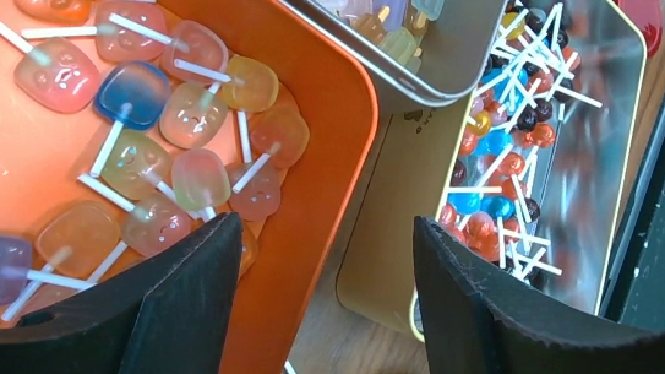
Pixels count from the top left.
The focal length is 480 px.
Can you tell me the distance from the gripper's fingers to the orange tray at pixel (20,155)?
It's 9.9 centimeters.
